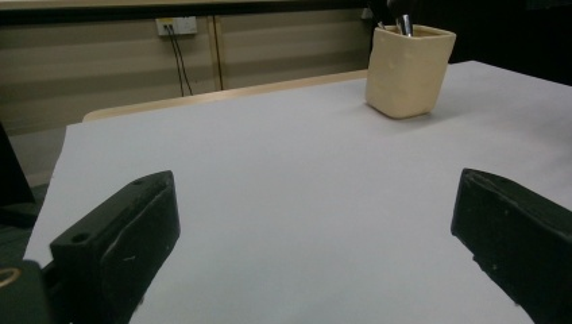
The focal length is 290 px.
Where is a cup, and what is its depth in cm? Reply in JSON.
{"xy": [408, 72], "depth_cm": 36.3}
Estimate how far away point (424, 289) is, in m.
0.20
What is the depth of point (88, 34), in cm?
118.9
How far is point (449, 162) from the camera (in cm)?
31.8
